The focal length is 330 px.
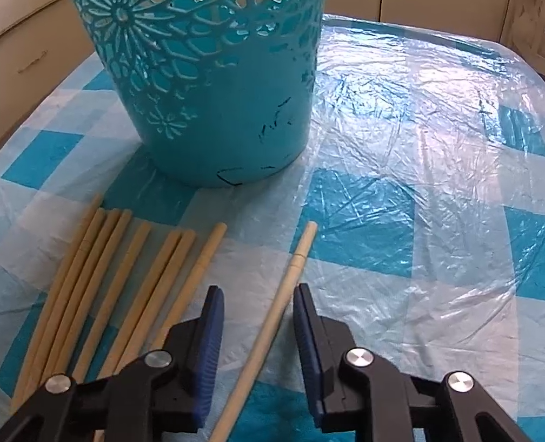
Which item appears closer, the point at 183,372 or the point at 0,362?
the point at 183,372

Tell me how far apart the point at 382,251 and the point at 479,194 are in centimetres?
7.3

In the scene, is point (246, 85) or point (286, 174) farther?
point (286, 174)

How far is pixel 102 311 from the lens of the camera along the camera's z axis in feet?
0.407

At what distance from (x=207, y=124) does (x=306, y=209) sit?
0.198 feet

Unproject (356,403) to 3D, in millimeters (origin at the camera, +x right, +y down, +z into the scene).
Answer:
(20, 42, 67)

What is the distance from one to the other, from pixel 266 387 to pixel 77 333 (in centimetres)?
8.2

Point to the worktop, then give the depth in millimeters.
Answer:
(449, 189), 160 millimeters

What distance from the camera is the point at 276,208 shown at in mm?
159

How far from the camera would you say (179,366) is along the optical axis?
7.7cm

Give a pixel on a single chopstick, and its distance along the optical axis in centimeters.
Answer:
[260,340], 12.0 centimeters

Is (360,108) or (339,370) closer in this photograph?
(339,370)

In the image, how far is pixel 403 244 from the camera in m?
0.142

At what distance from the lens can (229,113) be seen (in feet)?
0.427

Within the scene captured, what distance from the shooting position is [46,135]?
0.211 meters

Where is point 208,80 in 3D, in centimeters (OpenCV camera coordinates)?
(-2.3, -5.3, 11.5)

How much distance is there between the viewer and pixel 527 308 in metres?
0.114

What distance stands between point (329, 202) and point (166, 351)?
10.7cm

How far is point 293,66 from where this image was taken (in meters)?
0.128
